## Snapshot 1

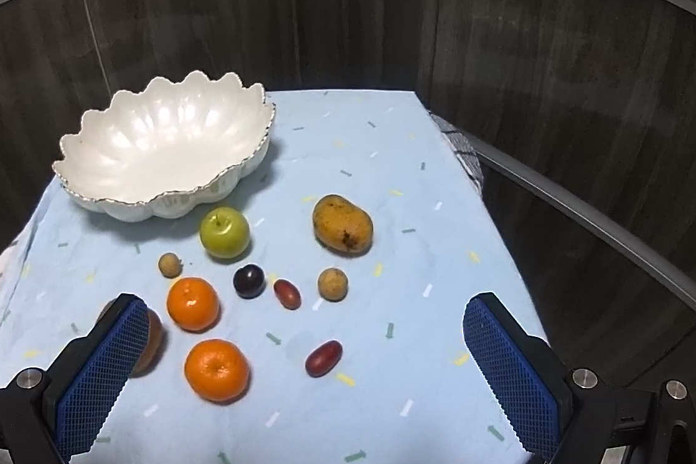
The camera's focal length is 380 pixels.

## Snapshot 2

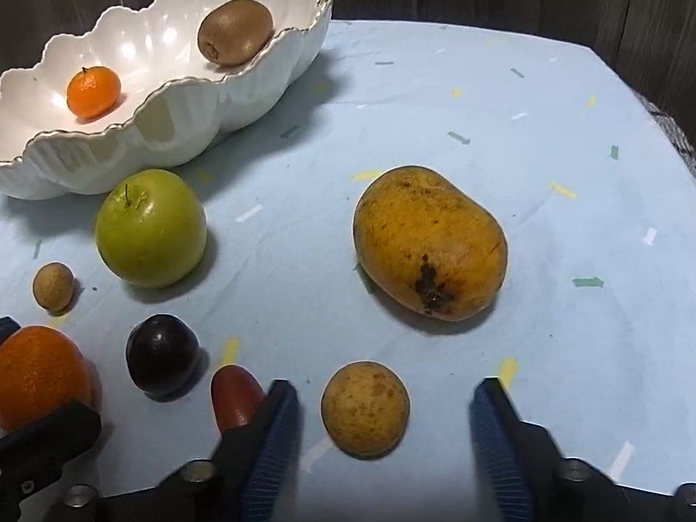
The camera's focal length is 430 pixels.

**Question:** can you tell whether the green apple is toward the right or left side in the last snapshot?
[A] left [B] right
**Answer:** A

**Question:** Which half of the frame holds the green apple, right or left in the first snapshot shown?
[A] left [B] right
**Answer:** A

